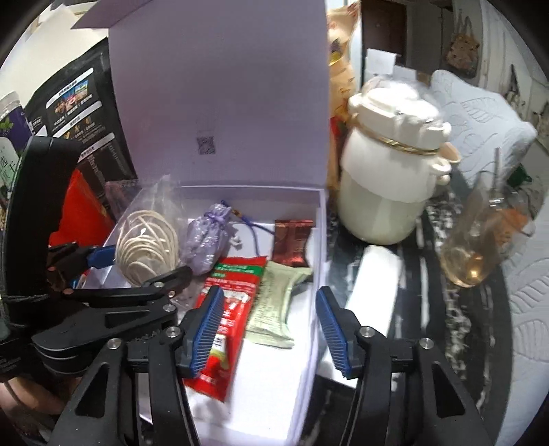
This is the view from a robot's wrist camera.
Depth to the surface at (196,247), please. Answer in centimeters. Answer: 19.7 cm.
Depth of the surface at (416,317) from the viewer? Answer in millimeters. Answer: 158 mm.
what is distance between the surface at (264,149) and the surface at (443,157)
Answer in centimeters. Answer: 16.1 cm.
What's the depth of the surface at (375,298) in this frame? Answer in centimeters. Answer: 15.9 cm.
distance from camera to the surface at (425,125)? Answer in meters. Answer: 0.103 m.
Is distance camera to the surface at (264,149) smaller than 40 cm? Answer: Yes.
